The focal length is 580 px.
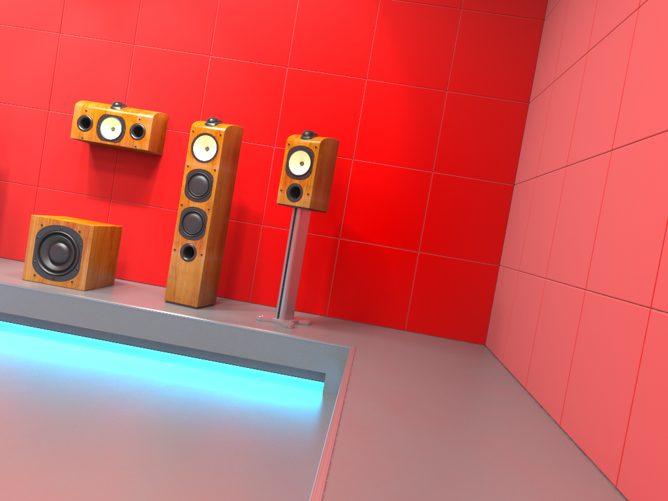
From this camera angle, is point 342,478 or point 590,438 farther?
point 590,438

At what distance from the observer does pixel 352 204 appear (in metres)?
3.61

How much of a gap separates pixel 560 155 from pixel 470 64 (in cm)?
114

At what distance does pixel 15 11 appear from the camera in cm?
375

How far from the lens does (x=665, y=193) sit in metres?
1.59

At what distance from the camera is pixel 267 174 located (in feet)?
12.0

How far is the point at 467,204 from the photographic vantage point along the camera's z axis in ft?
11.7

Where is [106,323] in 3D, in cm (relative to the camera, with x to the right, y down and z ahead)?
(-116, 37, 294)

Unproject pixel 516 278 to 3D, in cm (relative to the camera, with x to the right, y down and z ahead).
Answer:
(97, 15, 308)

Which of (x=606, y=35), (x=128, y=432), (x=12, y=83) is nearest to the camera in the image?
(x=128, y=432)

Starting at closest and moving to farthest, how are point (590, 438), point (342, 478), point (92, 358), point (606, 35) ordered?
1. point (342, 478)
2. point (590, 438)
3. point (606, 35)
4. point (92, 358)

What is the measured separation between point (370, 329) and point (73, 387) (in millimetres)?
1680

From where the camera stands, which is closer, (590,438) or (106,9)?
(590,438)

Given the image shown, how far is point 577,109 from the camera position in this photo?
2513mm

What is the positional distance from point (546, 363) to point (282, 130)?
213 centimetres

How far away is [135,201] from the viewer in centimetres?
372

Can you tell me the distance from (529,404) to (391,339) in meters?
1.03

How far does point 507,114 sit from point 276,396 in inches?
85.2

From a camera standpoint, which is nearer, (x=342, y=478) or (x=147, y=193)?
(x=342, y=478)

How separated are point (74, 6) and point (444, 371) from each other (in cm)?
322

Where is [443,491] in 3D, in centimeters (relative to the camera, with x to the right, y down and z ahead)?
(26, 57, 137)

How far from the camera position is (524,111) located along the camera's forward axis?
3506mm

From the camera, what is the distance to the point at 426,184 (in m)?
3.57
